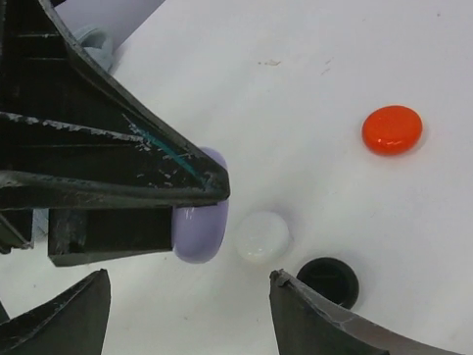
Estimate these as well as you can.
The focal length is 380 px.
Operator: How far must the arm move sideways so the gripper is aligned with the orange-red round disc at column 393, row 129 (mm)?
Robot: Right by 179 millimetres
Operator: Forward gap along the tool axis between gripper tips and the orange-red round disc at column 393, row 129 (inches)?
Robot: 7.9 inches
